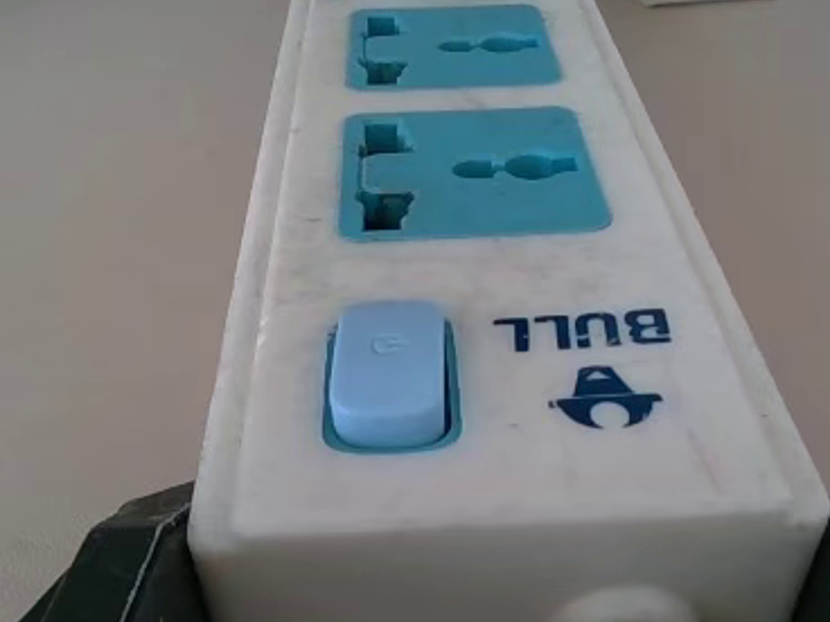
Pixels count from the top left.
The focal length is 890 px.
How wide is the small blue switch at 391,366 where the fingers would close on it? approx. 1.1 centimeters
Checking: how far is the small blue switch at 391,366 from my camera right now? approx. 8.3 centimeters
